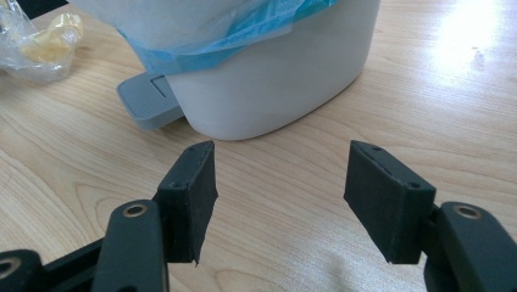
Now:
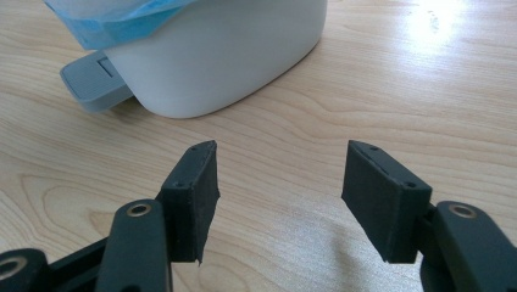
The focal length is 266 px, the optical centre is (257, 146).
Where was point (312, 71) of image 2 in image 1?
[355, 102]
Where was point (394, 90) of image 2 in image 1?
[439, 127]
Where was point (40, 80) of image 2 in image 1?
[92, 93]
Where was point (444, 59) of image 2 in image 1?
[491, 98]
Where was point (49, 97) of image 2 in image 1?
[100, 110]
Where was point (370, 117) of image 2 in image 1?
[414, 153]
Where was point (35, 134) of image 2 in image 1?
[88, 144]
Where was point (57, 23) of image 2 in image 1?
[108, 38]
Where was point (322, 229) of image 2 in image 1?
[368, 265]
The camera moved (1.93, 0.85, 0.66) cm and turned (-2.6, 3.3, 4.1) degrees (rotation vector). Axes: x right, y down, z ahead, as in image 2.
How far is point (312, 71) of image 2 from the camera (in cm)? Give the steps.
In image 1: (355, 102)
Lens distortion: small
Corrected for the turn = (355, 102) rotated by (2.6, -3.3, -4.1) degrees = (335, 84)
Parallax in x = 335 - 312 = 23 px
Pixels from centre = 335 - 257 = 78 px
Depth = (focal length * move right - pixels from centre * move ahead) / parallax = (266 * 1.93 - 78 * 0.66) / 23 = (513.38 - 51.48) / 23 = 461.9 / 23 = 20.1 cm
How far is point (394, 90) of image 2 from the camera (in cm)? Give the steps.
In image 1: (439, 127)
Lens distortion: small
Corrected for the turn = (439, 127) rotated by (2.6, -3.3, -4.1) degrees = (416, 104)
Parallax in x = 416 - 394 = 22 px
Pixels from centre = 416 - 257 = 159 px
Depth = (focal length * move right - pixels from centre * move ahead) / parallax = (266 * 1.93 - 159 * 0.66) / 22 = (513.38 - 104.94) / 22 = 408.44 / 22 = 18.6 cm
